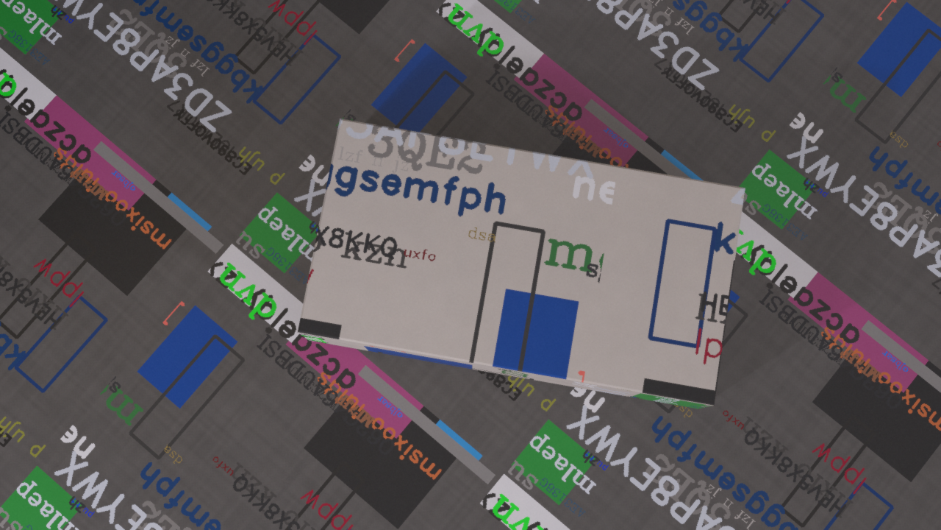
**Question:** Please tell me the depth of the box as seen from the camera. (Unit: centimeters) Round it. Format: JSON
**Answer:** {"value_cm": 50}

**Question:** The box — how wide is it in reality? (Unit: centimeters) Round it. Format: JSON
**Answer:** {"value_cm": 9}

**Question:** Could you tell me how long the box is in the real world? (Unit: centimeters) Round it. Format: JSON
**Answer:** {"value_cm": 17}

